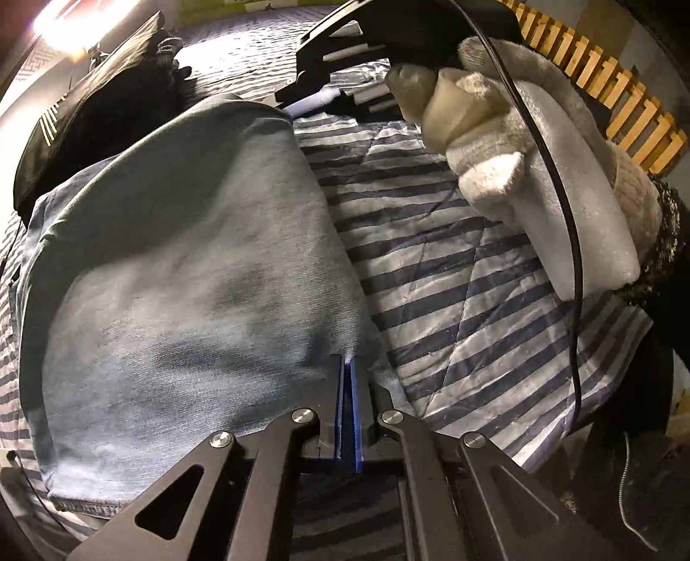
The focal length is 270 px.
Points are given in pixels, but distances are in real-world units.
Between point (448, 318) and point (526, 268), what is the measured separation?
0.263 ft

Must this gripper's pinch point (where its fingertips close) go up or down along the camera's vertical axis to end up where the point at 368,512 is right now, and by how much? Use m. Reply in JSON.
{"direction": "down", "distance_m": 0.075}

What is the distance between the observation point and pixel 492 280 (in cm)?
15.1

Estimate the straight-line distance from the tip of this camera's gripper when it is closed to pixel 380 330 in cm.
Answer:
2.4

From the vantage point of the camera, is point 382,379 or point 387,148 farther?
point 387,148

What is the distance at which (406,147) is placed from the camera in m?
0.193

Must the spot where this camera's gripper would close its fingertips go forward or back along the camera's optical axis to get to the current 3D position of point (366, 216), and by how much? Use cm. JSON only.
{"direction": "forward", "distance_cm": 3.1}

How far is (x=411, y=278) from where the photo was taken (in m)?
0.148

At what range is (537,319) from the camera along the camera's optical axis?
143 millimetres

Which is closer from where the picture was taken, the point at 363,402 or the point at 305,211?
the point at 363,402

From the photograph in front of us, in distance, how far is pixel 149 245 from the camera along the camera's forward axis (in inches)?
4.66

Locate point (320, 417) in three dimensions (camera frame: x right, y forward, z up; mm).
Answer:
(-8, 77, -40)

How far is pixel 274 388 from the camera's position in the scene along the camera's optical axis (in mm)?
111

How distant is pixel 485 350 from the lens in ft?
0.440

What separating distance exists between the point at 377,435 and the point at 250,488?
0.138 ft

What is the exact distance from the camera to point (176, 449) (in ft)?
0.283

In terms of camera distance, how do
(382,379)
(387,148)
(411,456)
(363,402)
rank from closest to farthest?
1. (411,456)
2. (363,402)
3. (382,379)
4. (387,148)

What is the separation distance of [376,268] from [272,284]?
0.059m

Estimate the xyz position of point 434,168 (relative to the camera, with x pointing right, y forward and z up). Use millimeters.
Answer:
(70, 186, 99)

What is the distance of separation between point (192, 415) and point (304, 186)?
13.6 centimetres

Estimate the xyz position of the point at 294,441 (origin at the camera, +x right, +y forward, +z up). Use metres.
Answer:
(-0.015, 0.067, -0.043)

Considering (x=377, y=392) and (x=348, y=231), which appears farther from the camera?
(x=348, y=231)

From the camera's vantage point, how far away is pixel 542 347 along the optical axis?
0.449 ft

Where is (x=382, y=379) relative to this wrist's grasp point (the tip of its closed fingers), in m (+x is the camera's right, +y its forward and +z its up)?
(0.018, -0.006, -0.008)

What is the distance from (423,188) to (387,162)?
36 millimetres

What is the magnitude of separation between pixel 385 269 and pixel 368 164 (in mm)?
90

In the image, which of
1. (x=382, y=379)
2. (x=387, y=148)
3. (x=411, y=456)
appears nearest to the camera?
(x=411, y=456)
